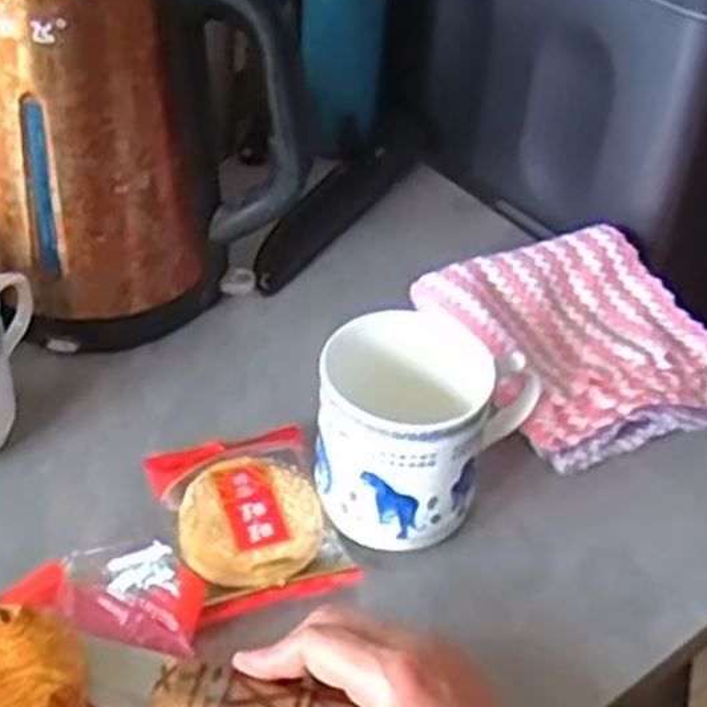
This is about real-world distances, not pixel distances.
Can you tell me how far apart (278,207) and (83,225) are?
11.6 cm

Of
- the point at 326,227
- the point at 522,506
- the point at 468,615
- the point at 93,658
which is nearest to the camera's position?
the point at 93,658

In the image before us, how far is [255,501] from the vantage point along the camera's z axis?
0.548 meters

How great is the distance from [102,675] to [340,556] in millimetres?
130

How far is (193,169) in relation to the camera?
62.1 centimetres

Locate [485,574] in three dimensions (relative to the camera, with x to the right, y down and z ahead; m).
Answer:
(0.069, 0.114, 0.549)

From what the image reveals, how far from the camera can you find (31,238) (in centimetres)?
58.7

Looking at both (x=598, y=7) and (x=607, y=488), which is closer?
(x=607, y=488)

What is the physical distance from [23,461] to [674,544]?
0.359 m

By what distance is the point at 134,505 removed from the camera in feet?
1.840

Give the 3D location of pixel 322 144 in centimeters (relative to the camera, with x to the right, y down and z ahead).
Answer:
(-2.5, -16.6, 81.6)

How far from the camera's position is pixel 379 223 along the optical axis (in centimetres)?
76.7

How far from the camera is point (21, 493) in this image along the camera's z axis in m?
0.564

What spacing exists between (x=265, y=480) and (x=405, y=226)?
0.287 metres

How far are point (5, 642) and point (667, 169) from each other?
1.720 feet

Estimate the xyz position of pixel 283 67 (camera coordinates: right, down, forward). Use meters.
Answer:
(-0.039, -0.159, 0.570)

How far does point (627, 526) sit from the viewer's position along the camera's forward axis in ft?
1.887

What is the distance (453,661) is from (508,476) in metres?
0.164

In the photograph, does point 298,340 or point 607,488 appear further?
point 298,340

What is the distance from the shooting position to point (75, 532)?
54.4 centimetres

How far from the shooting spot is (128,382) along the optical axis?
0.634m

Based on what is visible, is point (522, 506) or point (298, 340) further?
point (298, 340)

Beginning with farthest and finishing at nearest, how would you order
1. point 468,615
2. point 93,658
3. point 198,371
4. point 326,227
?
point 326,227 > point 198,371 > point 468,615 > point 93,658
